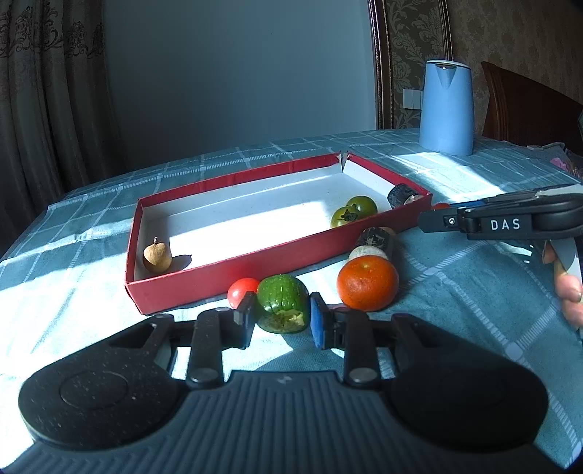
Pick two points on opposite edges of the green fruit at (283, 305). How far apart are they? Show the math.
Actual size ≈ 3.3 cm
Edges: (283, 274), (283, 334)
Size in the image = 334 - 274 = 60 px
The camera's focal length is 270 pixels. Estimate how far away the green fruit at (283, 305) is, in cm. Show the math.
Depth = focal length · actual size / size in the image = 270 · 3.3 / 60 = 14.8 cm
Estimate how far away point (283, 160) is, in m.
0.524
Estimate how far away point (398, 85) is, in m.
0.965
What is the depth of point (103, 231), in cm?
32.4
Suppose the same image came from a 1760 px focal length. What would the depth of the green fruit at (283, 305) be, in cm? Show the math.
Depth = focal length · actual size / size in the image = 1760 · 3.3 / 60 = 96.8 cm
